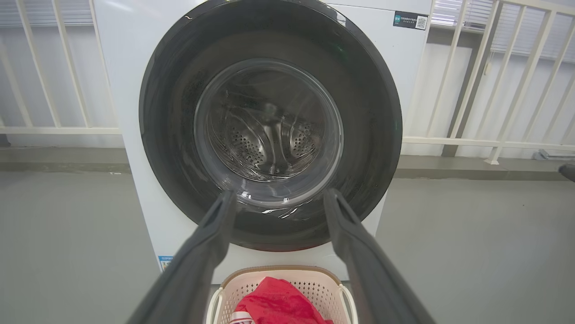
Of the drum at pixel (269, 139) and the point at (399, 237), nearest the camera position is the drum at pixel (269, 139).
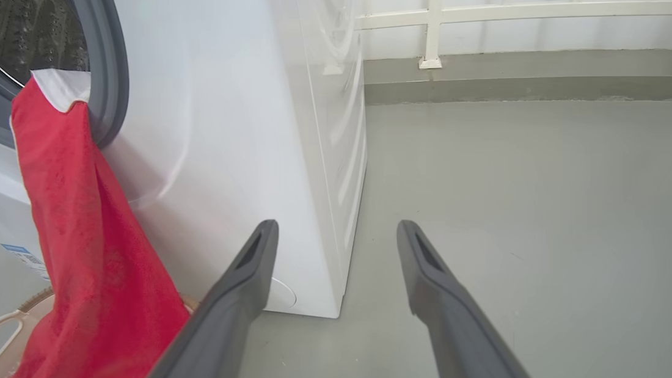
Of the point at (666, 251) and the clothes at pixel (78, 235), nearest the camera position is the clothes at pixel (78, 235).
